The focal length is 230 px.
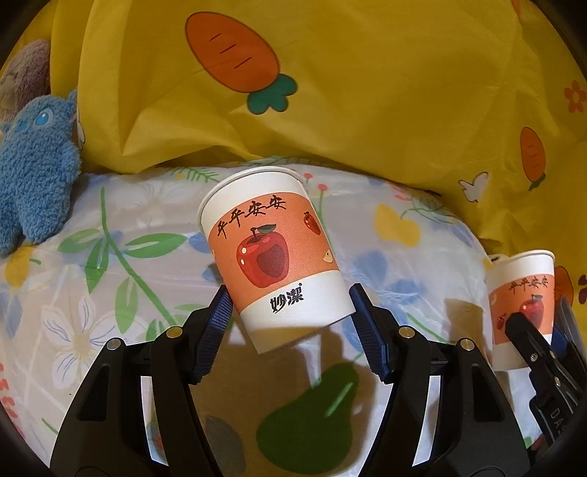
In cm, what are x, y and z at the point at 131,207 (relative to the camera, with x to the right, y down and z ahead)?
(-16.2, -2.7, 18.6)

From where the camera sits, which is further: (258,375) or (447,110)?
(447,110)

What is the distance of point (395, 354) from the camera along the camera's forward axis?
0.065 metres

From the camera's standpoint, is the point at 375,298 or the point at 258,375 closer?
the point at 258,375

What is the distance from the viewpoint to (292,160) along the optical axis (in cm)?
27.8

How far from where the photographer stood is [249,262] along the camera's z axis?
0.093 m

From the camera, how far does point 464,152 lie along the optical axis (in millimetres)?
187

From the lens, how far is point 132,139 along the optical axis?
0.559 feet

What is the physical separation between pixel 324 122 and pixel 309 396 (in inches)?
10.56

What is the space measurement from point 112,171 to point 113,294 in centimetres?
16.4

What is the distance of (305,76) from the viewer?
212 millimetres

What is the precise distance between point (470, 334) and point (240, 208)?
237 mm

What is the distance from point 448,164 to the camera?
21.1 cm

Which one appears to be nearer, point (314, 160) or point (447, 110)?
point (447, 110)

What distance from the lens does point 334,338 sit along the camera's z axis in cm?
14.6

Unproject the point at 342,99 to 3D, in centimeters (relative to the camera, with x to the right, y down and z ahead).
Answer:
(5.8, -14.9, 21.1)

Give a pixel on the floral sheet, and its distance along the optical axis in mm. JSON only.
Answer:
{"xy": [110, 293], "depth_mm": 127}

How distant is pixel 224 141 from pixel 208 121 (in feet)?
0.113
